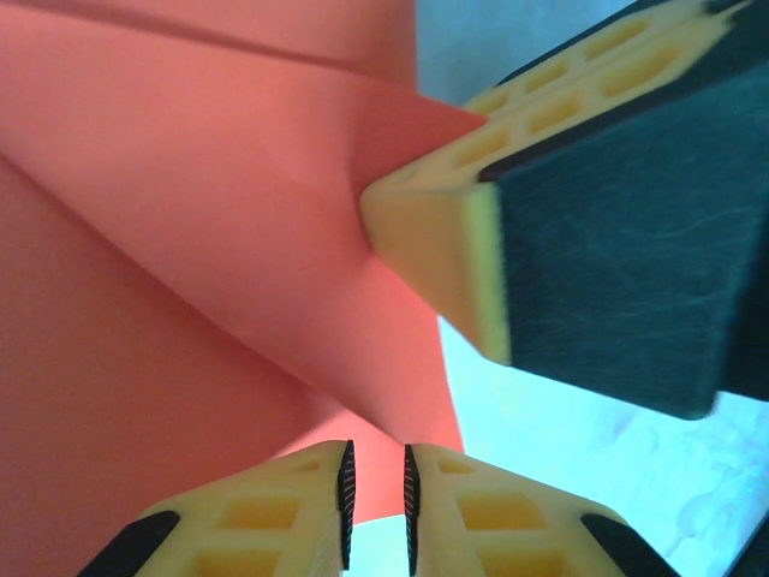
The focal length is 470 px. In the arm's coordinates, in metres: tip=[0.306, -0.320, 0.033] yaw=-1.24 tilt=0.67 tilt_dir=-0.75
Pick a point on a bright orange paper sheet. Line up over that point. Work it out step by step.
Bright orange paper sheet: at (214, 162)
Spot straight below the gripper: (336, 432)
Gap right in the image ≈ -0.025 m
Gap up in the image ≈ 0.058 m
Image right, in the arm's axes = (cos(yaw), sin(yaw)) = (cos(-1.24), sin(-1.24)) = (0.325, -0.946)
Image up, in the arm's axes = (-sin(yaw), cos(yaw)) = (0.946, 0.325)
Move = gap right · image right + gap up · image up = -0.025 · (0.325, -0.946) + 0.058 · (0.946, 0.325) = (0.047, 0.043) m
Goal = tip + move = (0.306, -0.320) + (0.047, 0.043) = (0.353, -0.277) m
Length of the move = √(0.047² + 0.043²) = 0.064 m
Lined up already (within 0.02 m)? 0.064 ≥ 0.02, so no
